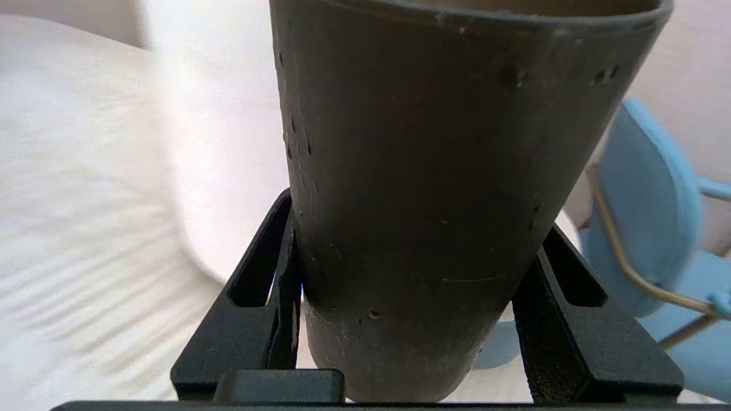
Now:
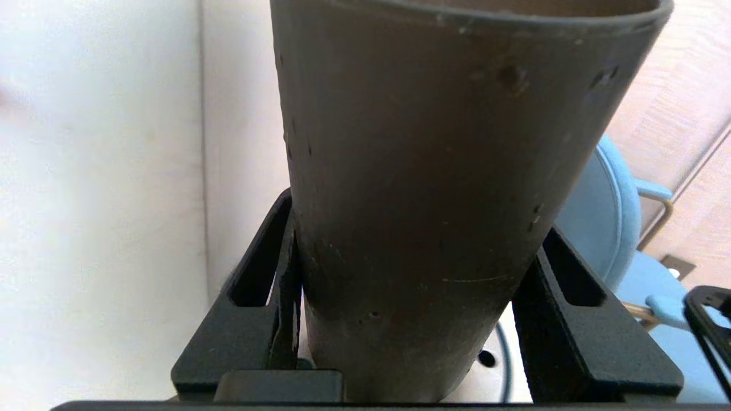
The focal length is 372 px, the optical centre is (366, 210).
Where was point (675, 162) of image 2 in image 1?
out of view
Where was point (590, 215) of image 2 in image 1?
[652, 214]
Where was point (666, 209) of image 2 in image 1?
out of view
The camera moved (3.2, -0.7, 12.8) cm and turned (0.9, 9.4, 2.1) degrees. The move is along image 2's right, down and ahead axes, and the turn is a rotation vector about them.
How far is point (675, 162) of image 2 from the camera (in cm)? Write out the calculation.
In image 1: out of view, so can't triangulate
Depth ~ 103.7 cm
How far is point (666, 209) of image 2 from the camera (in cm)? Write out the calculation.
In image 1: out of view, so can't triangulate
Depth ~ 106.3 cm
